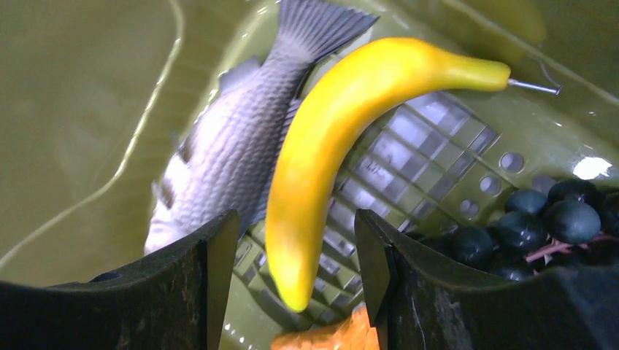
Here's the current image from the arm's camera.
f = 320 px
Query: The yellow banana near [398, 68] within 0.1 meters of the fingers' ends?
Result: yes
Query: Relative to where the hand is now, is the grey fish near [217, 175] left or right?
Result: left
